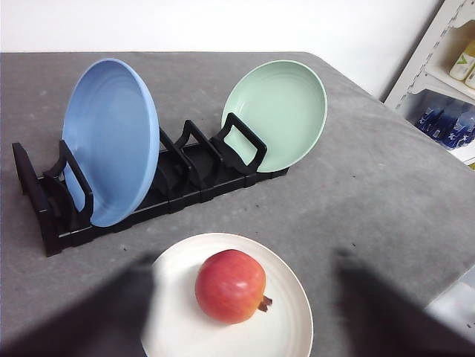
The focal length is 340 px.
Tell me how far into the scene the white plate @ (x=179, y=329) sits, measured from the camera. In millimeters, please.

The white plate @ (x=179, y=329) sits about 370 mm away.

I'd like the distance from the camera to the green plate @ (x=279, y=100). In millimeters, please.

That's 611 mm.

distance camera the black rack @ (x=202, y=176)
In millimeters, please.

Around 542 mm.

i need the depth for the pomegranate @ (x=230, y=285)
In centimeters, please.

It's 35.9 cm away.

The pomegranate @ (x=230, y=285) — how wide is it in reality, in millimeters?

It's about 79 mm across.

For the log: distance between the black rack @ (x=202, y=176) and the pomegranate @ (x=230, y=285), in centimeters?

Looks like 22.4 cm.

